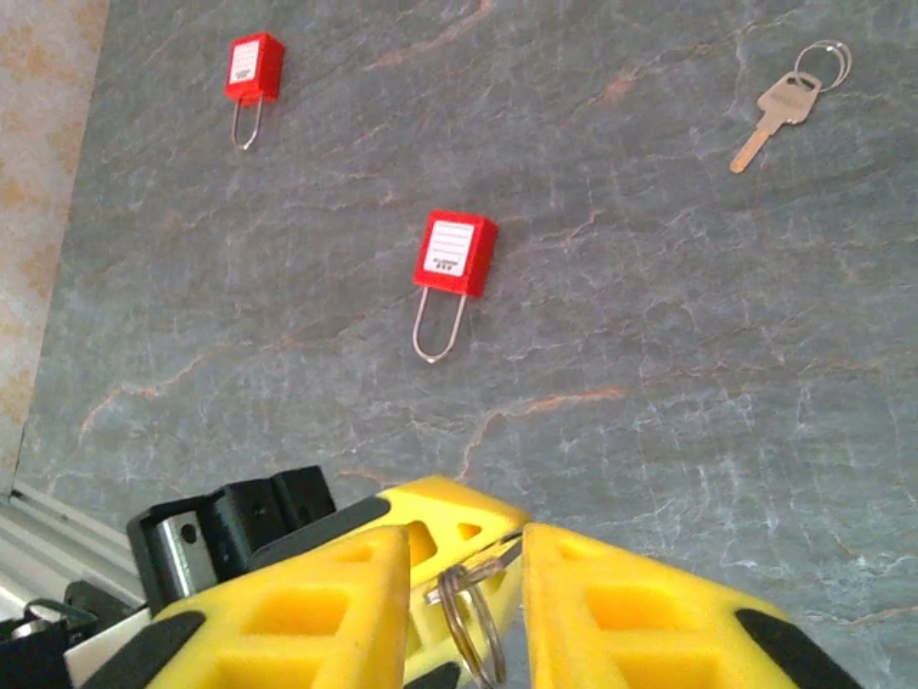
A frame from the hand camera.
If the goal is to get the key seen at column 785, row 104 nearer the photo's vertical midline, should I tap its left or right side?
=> Right
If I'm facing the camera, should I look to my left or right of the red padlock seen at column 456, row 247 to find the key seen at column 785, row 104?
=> Left
